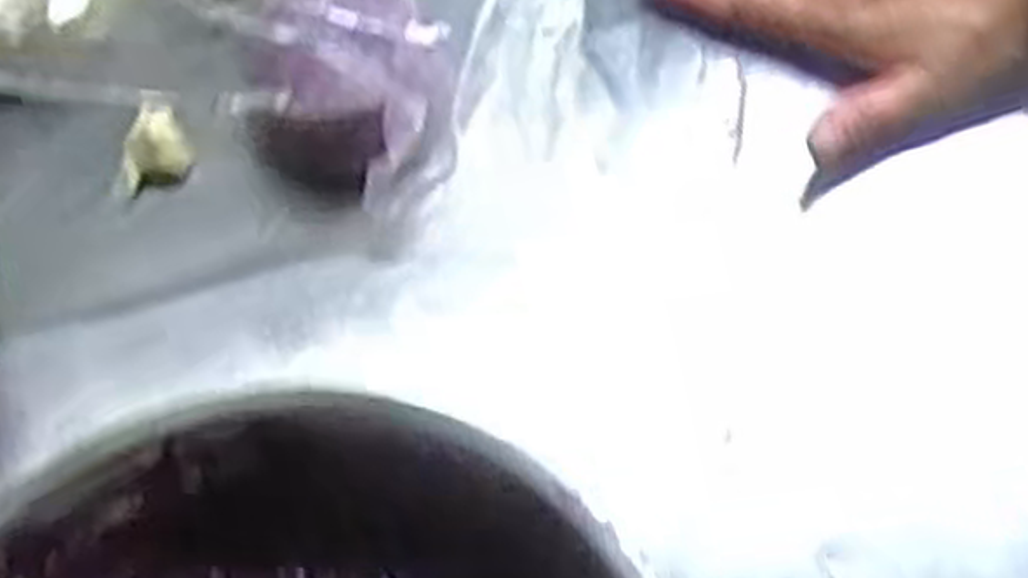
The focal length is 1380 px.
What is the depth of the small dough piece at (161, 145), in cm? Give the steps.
Opposite edges: (157, 102), (157, 191)
True size ≈ 3.5 cm
Apparent size = 191 − 102 = 89 px
Distance = focal length × true size ÷ apparent size = 1380 × 3.5 ÷ 89 = 54.3 cm
